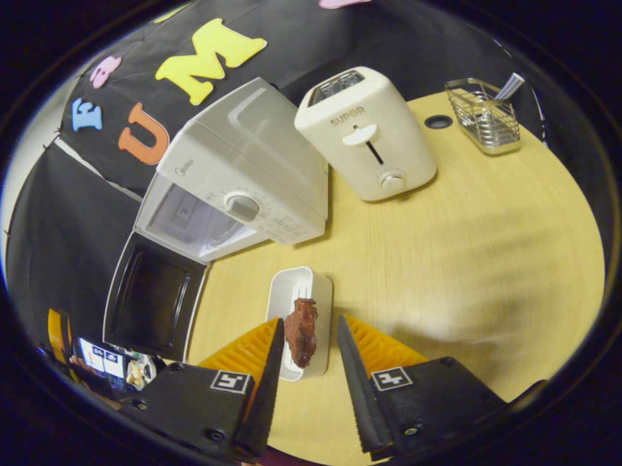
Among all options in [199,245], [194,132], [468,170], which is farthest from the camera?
[199,245]

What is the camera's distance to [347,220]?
31.2 centimetres

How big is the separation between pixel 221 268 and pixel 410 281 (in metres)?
0.440

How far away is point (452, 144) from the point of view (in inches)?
9.88

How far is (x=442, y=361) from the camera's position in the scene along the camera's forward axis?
6.4cm

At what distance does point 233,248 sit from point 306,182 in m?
0.248

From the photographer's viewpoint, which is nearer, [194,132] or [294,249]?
[194,132]

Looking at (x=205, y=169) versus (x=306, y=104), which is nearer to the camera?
(x=205, y=169)

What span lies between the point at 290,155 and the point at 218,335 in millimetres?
422

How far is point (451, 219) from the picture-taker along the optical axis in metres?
0.209

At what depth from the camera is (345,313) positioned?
233 mm

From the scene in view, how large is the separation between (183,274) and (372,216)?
19.48 inches

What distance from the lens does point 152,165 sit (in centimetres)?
68.4

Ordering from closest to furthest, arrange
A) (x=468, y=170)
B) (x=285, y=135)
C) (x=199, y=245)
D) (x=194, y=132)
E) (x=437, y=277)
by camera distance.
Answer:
1. (x=194, y=132)
2. (x=437, y=277)
3. (x=468, y=170)
4. (x=285, y=135)
5. (x=199, y=245)

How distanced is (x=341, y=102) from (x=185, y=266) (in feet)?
1.780

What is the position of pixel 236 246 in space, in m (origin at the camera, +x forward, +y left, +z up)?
(0.422, 0.159, -0.032)

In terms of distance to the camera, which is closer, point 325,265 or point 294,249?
point 325,265

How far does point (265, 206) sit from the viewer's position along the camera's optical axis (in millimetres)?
244

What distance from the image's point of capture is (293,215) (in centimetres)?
26.2

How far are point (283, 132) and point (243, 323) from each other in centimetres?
38.5

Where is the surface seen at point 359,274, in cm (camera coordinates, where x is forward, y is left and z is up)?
(25.3, -6.2, -5.8)

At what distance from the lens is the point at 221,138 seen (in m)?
0.191

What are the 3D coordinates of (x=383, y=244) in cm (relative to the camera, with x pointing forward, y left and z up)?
(25.3, -9.2, -1.7)
